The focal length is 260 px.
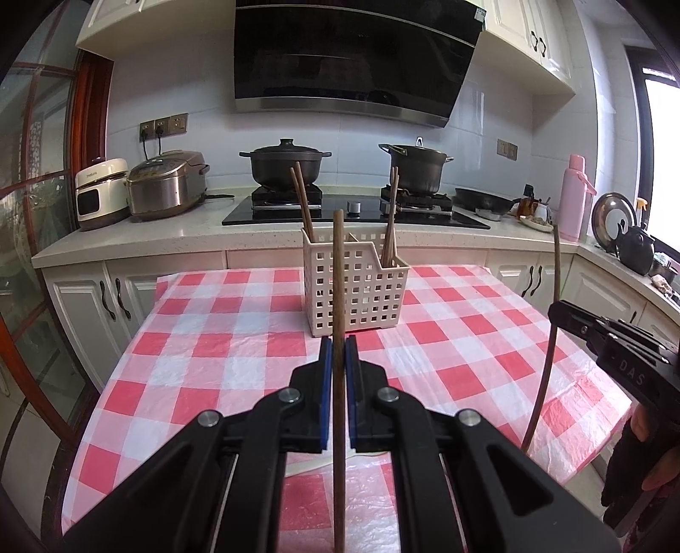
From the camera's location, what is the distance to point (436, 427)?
0.216ft

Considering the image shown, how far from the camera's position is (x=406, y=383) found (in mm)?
312

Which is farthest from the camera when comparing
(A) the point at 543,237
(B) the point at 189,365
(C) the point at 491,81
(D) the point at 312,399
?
(C) the point at 491,81

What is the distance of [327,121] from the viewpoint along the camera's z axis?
0.985 m

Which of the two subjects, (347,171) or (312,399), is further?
(347,171)

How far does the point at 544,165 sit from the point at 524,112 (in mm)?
352

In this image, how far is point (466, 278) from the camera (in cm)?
61.6

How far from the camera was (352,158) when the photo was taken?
108.1 cm

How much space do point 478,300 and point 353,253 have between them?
0.342m

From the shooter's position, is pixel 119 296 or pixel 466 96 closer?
pixel 119 296

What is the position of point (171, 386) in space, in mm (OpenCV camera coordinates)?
(-217, 139, 270)

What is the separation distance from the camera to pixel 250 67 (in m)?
0.677

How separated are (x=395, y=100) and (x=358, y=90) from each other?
0.163 m

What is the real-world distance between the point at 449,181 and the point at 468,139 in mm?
263

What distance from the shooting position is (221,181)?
1.017m

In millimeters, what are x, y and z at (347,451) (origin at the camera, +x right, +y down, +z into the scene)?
(9, 171, 223)

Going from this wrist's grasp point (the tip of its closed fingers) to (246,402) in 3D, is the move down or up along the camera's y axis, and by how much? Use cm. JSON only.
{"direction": "down", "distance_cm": 10.8}

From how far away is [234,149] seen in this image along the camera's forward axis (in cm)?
96.6

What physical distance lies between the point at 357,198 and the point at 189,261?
65.3 cm

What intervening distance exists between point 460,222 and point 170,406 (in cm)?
85.8

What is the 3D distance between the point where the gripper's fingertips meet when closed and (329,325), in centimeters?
26.2

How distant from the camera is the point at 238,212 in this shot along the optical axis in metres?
0.692

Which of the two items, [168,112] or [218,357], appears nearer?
[218,357]

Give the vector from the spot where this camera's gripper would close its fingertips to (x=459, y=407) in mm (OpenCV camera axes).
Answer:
(148, 121, 139)

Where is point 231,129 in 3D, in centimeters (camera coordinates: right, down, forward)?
(-45.8, -64.0, 92.4)

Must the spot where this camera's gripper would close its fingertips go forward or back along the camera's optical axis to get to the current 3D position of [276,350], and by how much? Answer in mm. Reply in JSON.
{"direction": "forward", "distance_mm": 229}

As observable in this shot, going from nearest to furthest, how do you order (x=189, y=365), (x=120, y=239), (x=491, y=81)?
1. (x=189, y=365)
2. (x=120, y=239)
3. (x=491, y=81)
